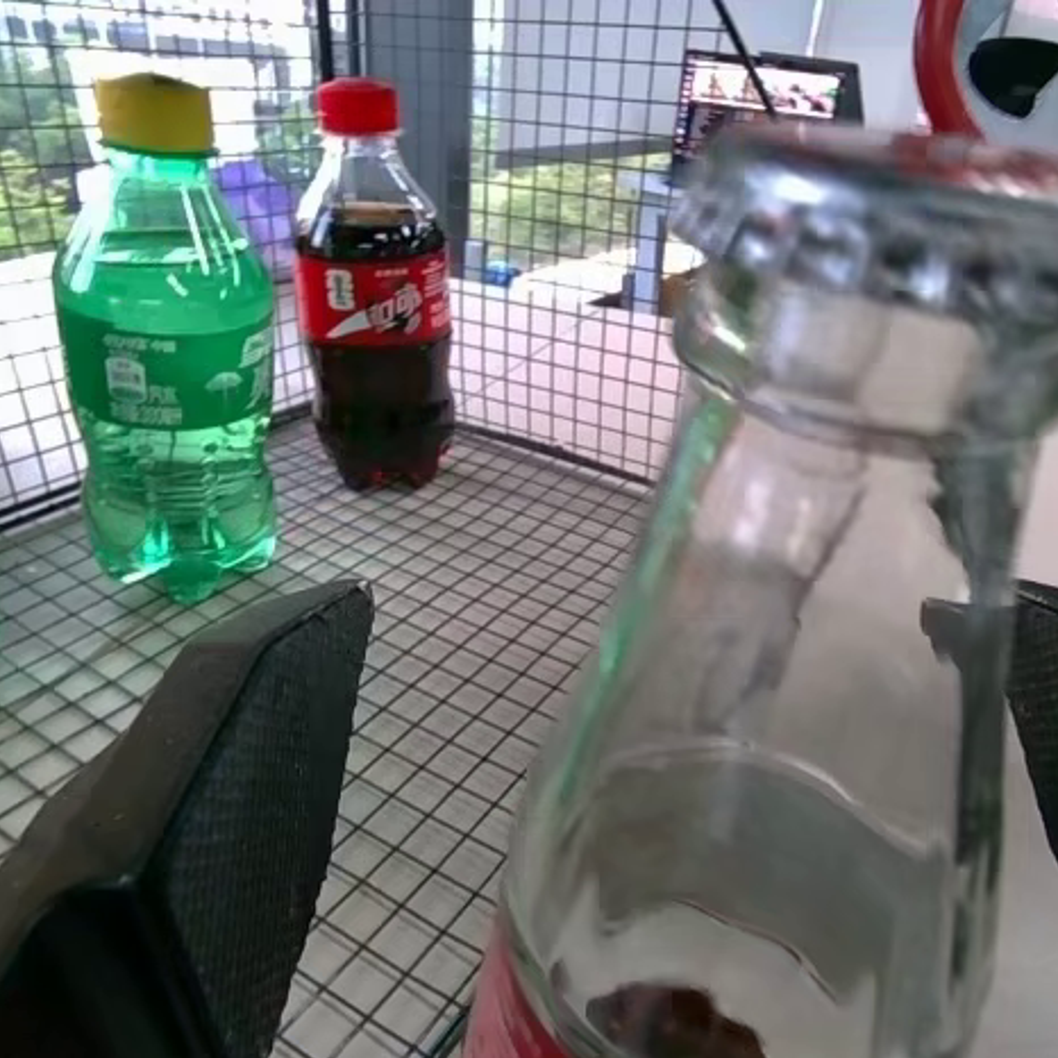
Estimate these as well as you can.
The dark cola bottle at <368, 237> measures 6 cm across.
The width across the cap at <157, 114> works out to 3 cm.
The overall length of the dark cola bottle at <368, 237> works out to 16 cm.
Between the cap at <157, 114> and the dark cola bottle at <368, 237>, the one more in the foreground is the cap.
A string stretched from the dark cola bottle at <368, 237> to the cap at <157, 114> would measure 10 cm.
